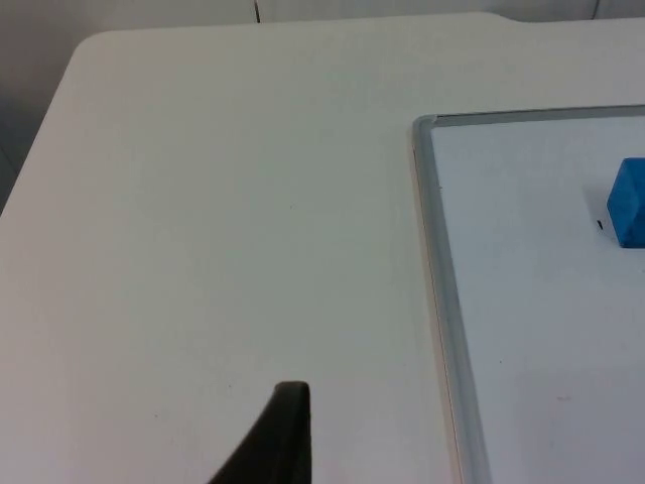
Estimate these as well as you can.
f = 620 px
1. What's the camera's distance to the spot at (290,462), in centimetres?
8.8 cm
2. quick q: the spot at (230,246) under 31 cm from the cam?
no
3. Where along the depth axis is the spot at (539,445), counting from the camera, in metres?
0.383 m
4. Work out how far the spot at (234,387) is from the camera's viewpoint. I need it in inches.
16.5 in
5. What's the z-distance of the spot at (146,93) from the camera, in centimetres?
64.7 cm
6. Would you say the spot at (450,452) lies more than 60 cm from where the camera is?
no
